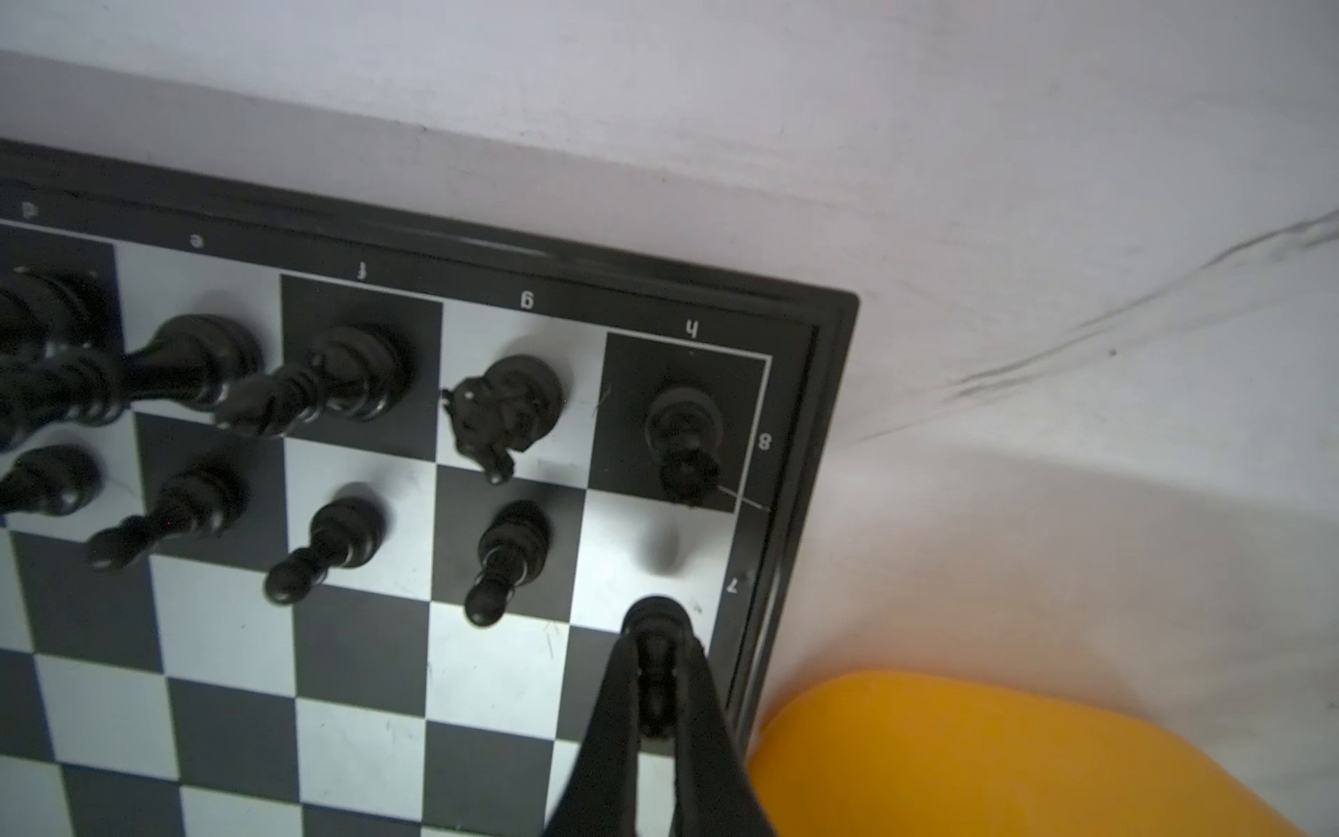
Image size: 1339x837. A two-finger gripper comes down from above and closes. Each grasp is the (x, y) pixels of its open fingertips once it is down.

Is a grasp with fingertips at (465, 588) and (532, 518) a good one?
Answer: Yes

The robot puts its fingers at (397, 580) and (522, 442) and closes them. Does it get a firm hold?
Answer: No

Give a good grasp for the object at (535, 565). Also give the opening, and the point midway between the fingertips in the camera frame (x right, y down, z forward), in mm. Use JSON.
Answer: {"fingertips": [[441, 542], [568, 573]], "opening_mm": 30, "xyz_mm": [-34, 35, 108]}

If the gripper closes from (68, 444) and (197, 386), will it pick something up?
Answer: No

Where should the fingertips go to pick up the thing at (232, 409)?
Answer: [[310, 488], [398, 255]]

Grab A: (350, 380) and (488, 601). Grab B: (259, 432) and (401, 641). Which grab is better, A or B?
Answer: B

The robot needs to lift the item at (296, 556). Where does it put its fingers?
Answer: [[310, 472], [381, 599]]

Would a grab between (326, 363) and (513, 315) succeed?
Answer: No

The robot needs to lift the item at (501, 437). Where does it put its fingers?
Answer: [[414, 428], [625, 359]]

